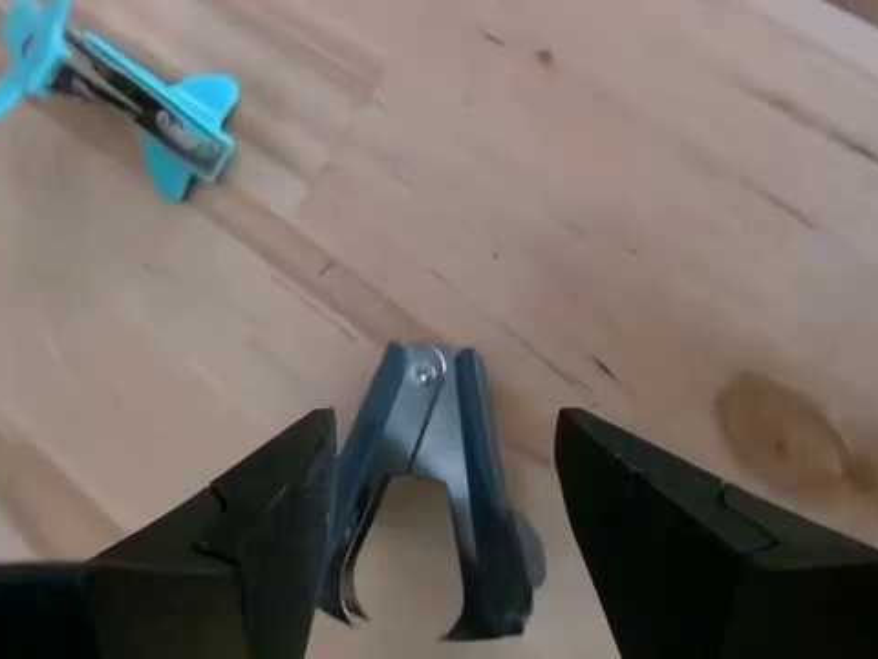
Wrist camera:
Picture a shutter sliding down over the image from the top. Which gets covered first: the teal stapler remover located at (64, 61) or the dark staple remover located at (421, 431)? The teal stapler remover.
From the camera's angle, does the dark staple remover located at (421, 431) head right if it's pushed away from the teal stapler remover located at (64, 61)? Yes.
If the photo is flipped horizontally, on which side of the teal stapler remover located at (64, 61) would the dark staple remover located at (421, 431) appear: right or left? Left.
